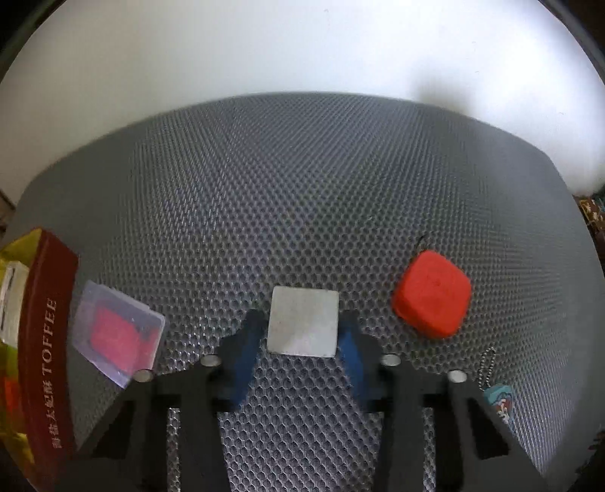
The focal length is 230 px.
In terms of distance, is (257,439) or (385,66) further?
(385,66)

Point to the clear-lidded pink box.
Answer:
[117, 337]

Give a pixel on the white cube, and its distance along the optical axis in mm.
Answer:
[303, 326], 100 mm

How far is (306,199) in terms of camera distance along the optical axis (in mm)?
219

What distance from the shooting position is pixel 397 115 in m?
0.30

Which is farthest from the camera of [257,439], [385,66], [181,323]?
[385,66]

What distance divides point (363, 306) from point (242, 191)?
16.0cm

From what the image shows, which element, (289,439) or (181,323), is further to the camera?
(181,323)

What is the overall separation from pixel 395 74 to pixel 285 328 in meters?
0.43

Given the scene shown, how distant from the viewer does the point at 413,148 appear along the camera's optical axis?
261mm

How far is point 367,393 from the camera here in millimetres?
64

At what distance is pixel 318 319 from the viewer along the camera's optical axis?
10.1cm

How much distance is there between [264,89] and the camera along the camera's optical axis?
0.32 metres

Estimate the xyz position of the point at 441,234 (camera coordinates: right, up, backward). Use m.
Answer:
(0.141, 0.023, -0.201)

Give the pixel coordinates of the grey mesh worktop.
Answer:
(303, 189)

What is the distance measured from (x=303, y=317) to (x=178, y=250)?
0.505 feet

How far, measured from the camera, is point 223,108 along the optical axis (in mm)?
310

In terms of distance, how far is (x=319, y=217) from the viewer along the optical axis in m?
0.21

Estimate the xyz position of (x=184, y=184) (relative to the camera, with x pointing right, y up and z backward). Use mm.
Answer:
(-135, 84, -234)

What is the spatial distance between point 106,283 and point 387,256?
0.946 feet
